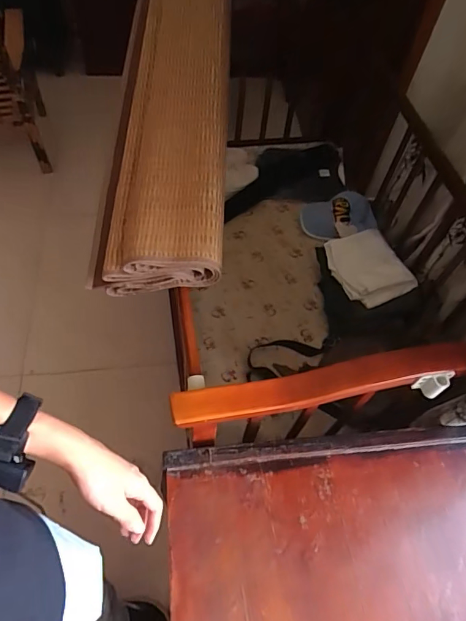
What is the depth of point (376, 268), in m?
1.168
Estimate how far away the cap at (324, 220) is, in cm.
142.2
